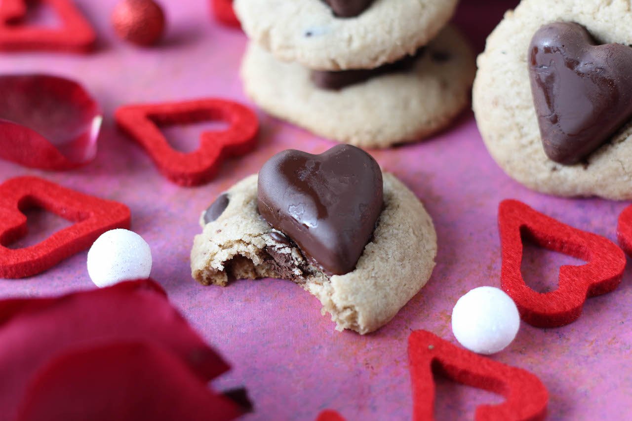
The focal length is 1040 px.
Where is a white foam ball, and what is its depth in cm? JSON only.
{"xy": [485, 320], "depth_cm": 23.2}
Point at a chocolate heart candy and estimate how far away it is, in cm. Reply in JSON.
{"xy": [324, 203], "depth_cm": 24.3}
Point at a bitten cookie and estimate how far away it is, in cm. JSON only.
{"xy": [284, 259], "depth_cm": 25.1}
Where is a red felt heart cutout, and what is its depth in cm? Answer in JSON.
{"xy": [209, 139], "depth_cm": 29.1}
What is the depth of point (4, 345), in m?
0.20
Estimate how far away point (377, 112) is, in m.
0.29
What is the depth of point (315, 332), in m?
0.25
